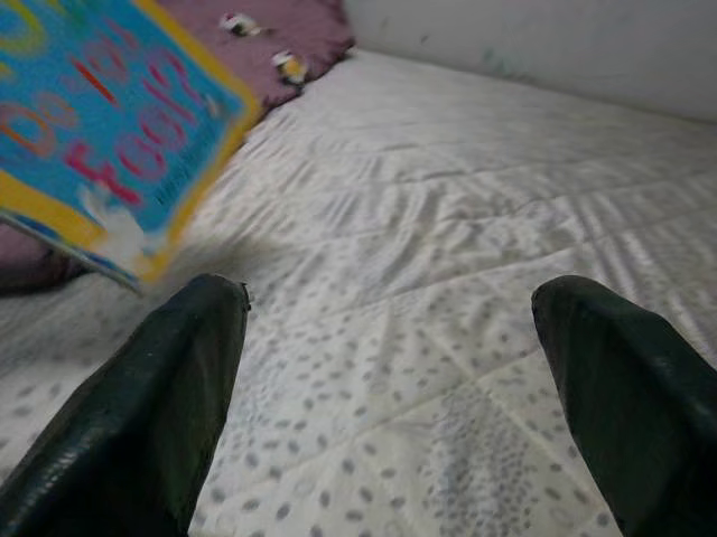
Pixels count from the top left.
**Distance from camera to the surface at (x=456, y=114) minus distance to the surface at (x=78, y=152): what is it (millimetres)? Use a full sentence.**
Seen from the camera, the surface at (x=456, y=114) lies further off than the surface at (x=78, y=152) by about 641 mm.

**Who's closer to the camera, the surface at (x=315, y=234) or the surface at (x=157, y=86)? Use a full sentence.**
In the comparison between the surface at (x=315, y=234) and the surface at (x=157, y=86), the closer to the camera is the surface at (x=157, y=86).

**Looking at this photo, what's the depth of the surface at (x=616, y=157) (millimetres)? Use a full sentence.**
In camera coordinates, the surface at (x=616, y=157) has a depth of 830 mm.

